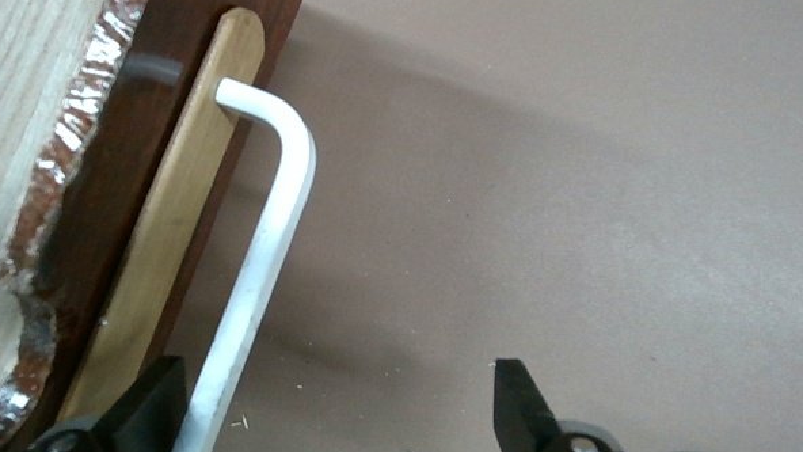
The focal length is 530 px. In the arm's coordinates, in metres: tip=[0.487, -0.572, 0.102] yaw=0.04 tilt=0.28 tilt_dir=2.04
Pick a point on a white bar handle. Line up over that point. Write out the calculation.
White bar handle: pixel (289, 194)
Going straight down, the gripper lands at: (379, 344)
Error right in the picture ~ -0.006 m
Error up in the picture ~ 0.055 m
Picture right, in the arm's axes = (cos(yaw), sin(yaw)) = (cos(0.04), sin(0.04)) = (0.999, 0.040)
Picture up, in the arm's axes = (-sin(yaw), cos(yaw)) = (-0.040, 0.999)
Move = error right * picture right + error up * picture up = -0.006 * (0.999, 0.040) + 0.055 * (-0.040, 0.999) = (-0.008, 0.055) m
Goal = tip + move = (0.487, -0.572) + (-0.008, 0.055) = (0.479, -0.517) m
Length of the move = sqrt((-0.008)**2 + 0.055**2) = 0.056 m
Lined up already (within 0.02 m)? 0.056 >= 0.02, so no
